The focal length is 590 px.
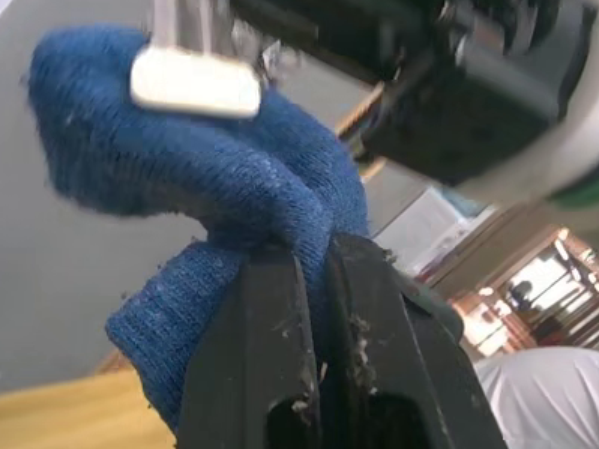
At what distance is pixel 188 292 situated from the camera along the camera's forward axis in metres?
0.091

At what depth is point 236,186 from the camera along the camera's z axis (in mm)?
90

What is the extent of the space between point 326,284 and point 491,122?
6.1 cm

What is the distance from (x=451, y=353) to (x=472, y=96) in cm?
6.5

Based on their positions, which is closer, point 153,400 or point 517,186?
point 153,400

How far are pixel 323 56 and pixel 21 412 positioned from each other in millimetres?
321

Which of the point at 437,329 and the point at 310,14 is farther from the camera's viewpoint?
the point at 310,14

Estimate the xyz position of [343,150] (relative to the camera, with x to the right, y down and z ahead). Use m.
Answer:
(0.009, -0.015, 0.119)

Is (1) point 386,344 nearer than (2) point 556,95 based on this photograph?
Yes

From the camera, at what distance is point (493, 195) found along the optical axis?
0.146 meters

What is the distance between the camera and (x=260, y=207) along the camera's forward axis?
92 millimetres

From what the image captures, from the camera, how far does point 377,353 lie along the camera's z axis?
0.068 metres

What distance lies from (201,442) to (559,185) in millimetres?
112

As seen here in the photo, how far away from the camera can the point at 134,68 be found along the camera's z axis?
0.094m

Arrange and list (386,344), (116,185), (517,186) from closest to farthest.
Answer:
1. (386,344)
2. (116,185)
3. (517,186)

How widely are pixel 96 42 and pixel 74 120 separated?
0.049 feet

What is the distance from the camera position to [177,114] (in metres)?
0.097

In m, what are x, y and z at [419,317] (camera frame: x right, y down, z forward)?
(0.016, 0.013, 0.080)

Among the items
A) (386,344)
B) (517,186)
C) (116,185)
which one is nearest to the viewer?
(386,344)

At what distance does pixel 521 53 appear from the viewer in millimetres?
123

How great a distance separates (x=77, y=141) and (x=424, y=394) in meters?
0.063

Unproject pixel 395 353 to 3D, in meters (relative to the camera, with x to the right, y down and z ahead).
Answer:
(0.011, 0.015, 0.068)

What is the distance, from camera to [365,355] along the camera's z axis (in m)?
0.067
